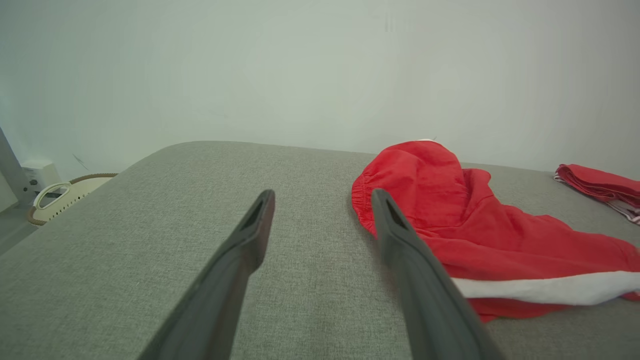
Work out how much farther point <130, 138> lies from the camera than point <294, 172> does. (in centimetres)
Answer: 28.3
Tell me: point <332, 125> or point <584, 183>, which is nearer the camera?
Answer: point <584, 183>
Can you tell how far point <583, 80> is from the camera? (in centimetres)
Answer: 53.6
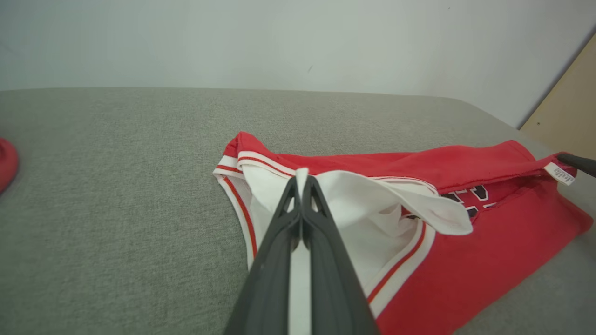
Work out how much farther point <472, 94> lies from the camera than point <171, 143> does. (in centimetres)
Answer: 60.1
Tell me: point <445, 66> or point <140, 226>, which is nearer the camera?
Answer: point <140, 226>
Can you tell how far point <492, 250> is from the camera? (in centimetres)
Answer: 19.0
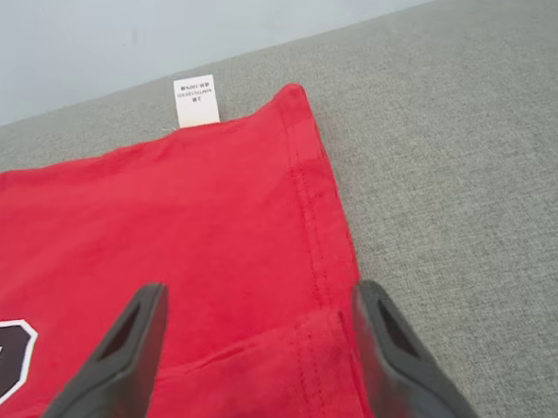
Tell me: point <203, 202> or point <225, 124>, which is nearer the camera?
Answer: point <203, 202>
Can you tell how far point <418, 194> is from the camera? (in centimetres)
Answer: 21.0
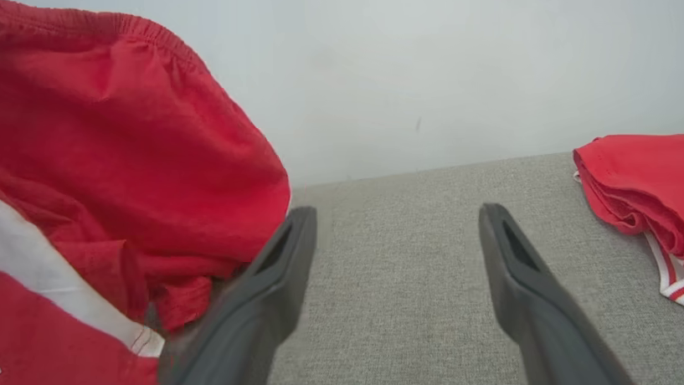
Tell me: point <553, 38> or point <363, 308>, which is nearer the camera?
Answer: point <363, 308>
Can you tell how far point <403, 295> is from the camera? (in centimetres)
Answer: 24.8
